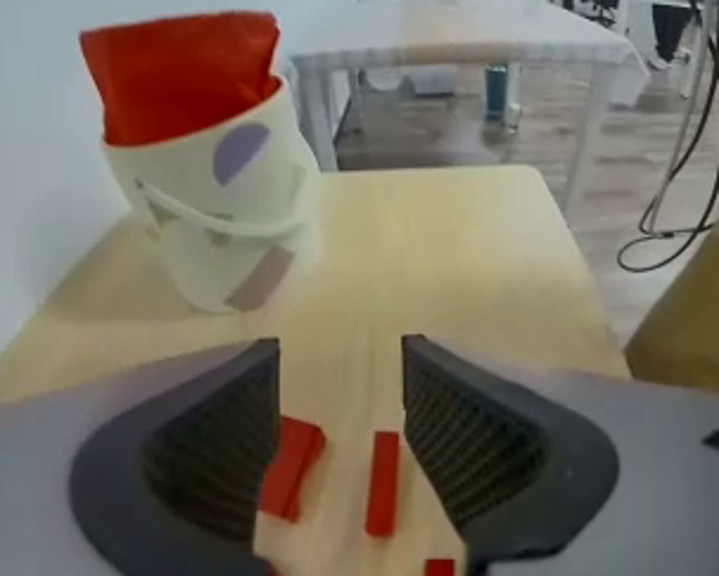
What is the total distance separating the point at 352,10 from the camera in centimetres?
131.8

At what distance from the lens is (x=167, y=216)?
261mm

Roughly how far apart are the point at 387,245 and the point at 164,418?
34.3 centimetres

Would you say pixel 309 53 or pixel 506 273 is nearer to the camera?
pixel 506 273

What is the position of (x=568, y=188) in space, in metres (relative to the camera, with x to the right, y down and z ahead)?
(0.798, -0.332, 1.233)

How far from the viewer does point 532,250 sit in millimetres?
361

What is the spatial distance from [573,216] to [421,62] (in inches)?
35.02

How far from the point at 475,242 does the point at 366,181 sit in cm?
18.9

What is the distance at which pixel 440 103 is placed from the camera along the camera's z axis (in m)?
2.28

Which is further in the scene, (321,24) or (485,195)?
(321,24)

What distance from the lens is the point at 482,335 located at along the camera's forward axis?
309mm

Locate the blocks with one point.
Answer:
[383, 484]

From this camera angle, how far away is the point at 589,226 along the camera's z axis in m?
1.39

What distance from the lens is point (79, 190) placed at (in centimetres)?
41.1

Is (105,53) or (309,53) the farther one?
(309,53)

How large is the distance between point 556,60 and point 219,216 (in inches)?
42.05

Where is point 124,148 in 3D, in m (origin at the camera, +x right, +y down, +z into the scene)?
(-0.172, -0.092, 0.217)

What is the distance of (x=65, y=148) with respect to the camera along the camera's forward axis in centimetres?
36.9
